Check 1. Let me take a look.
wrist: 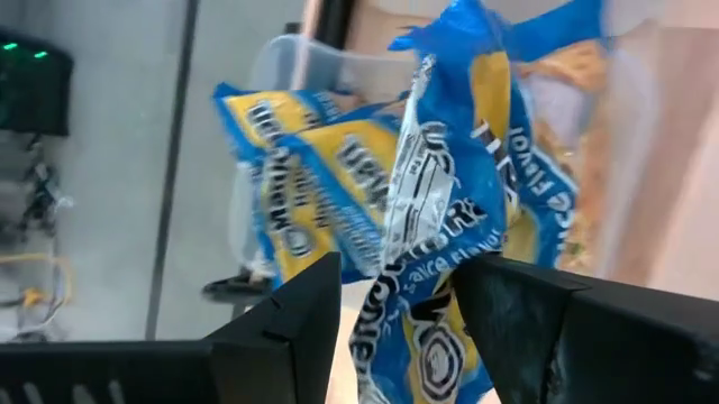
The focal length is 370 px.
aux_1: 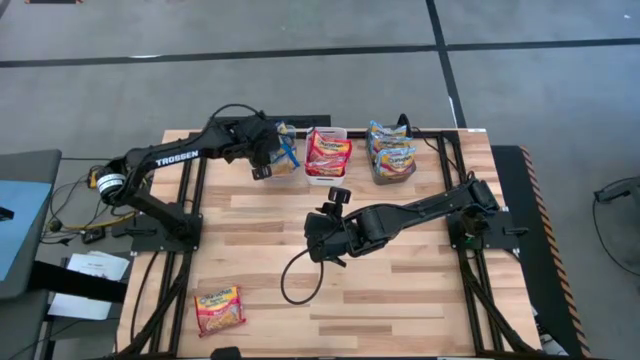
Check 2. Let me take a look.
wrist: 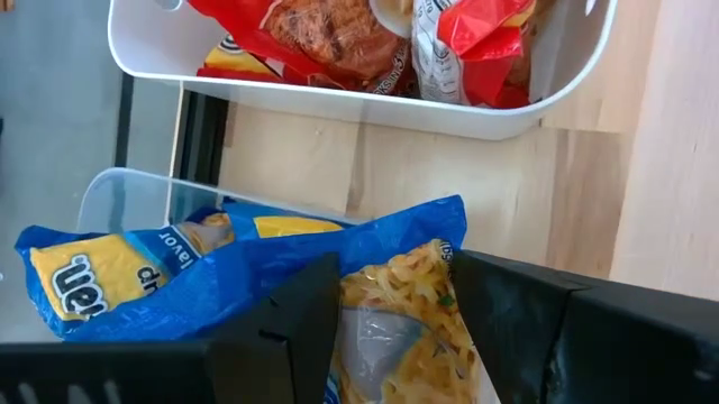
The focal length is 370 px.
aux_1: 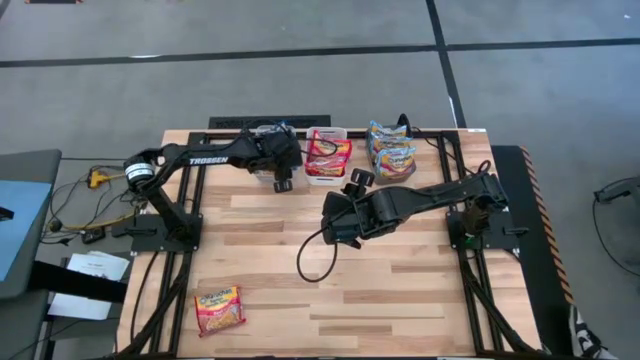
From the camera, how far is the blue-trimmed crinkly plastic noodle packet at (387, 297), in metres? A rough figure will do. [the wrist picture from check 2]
0.10
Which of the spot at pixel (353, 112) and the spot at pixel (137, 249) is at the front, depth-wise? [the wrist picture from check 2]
spot at pixel (137, 249)
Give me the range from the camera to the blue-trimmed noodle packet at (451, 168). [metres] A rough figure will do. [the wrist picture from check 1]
0.10
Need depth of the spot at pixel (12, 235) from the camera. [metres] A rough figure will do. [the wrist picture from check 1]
2.34
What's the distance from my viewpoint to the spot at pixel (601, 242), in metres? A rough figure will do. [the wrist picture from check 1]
0.21
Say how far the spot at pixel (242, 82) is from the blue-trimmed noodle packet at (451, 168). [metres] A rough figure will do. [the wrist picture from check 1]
1.51
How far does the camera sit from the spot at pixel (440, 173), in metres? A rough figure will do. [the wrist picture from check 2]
0.18
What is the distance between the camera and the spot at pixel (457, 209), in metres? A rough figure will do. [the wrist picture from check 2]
0.12
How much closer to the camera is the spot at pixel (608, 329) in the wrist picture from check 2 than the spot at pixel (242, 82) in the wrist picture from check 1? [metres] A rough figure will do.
1.39
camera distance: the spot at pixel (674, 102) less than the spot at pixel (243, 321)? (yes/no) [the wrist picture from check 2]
no
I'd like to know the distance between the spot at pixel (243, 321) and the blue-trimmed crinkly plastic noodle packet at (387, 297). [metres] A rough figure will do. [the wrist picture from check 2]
0.04
